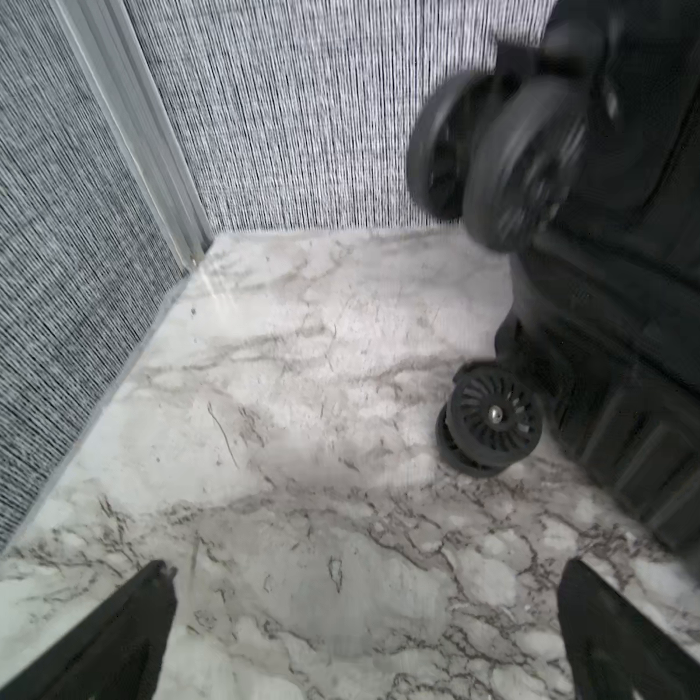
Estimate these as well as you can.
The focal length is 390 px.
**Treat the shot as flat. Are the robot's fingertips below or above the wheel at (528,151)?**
below

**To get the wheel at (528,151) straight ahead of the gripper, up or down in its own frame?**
up

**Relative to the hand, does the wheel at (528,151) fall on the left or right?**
right

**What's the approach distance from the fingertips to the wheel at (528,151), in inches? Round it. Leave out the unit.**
3

